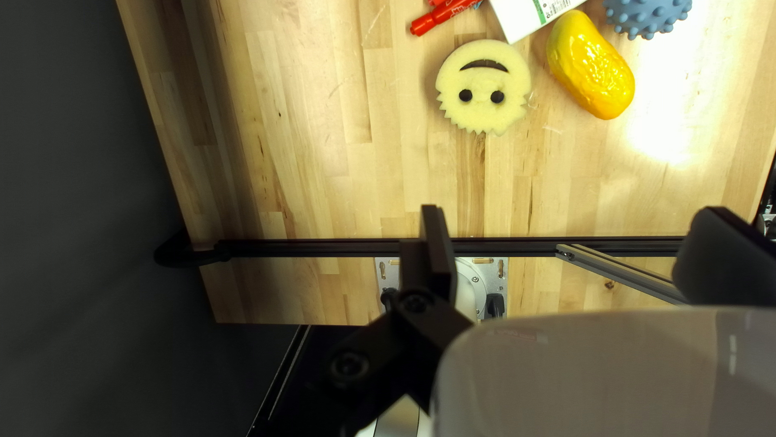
23 cm of clearance, enough for the yellow smiley sponge?
A: No
B: Yes
B
Checking: how far is the yellow smiley sponge at (483,78) from the white container at (521,20)?
A: 4.3 cm
B: 6.6 cm
B
Say the depth of the white container.
A: 19.5 cm
B: 66.3 cm
C: 44.1 cm
D: 29.3 cm
C
